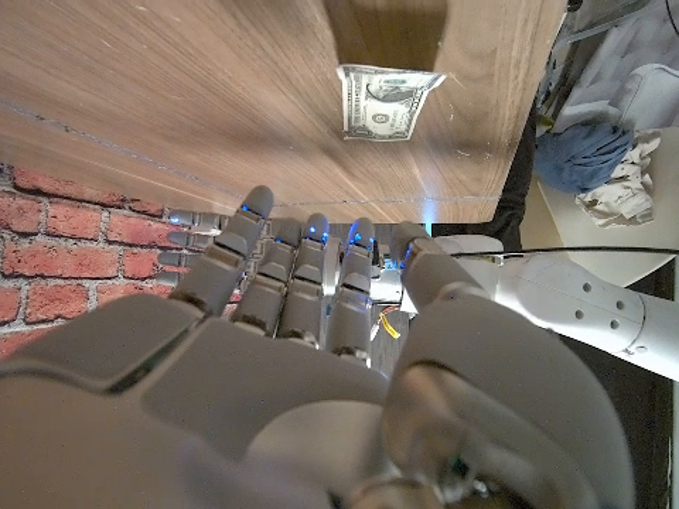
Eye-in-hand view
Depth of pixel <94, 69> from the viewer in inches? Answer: 9.7
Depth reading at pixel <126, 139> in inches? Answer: 14.8
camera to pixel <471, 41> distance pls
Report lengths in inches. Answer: 7.7
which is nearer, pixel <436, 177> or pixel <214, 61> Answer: pixel <214, 61>
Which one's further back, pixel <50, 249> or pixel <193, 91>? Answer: pixel <50, 249>
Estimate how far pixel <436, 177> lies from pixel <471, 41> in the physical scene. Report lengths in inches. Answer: 9.9
